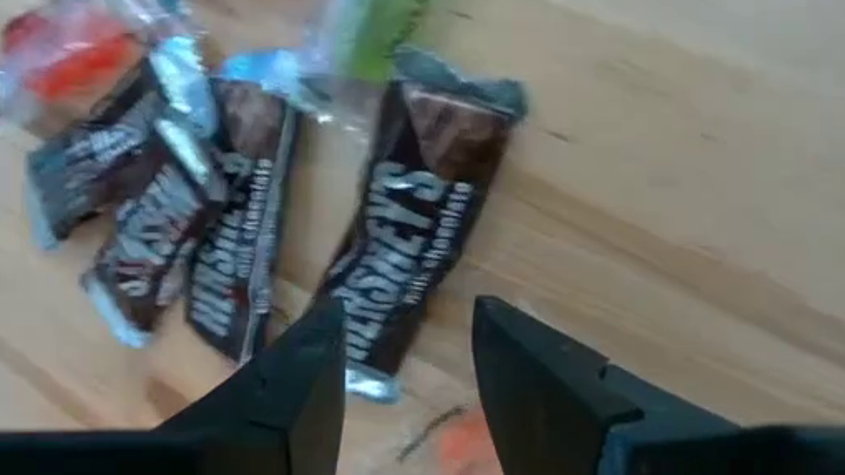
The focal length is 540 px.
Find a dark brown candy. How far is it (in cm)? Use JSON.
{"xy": [449, 117], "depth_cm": 11.2}
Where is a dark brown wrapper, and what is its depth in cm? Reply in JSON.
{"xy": [135, 276], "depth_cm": 15.8}
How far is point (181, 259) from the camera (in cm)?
14.9
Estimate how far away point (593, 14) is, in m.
0.108
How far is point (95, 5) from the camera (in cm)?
15.8
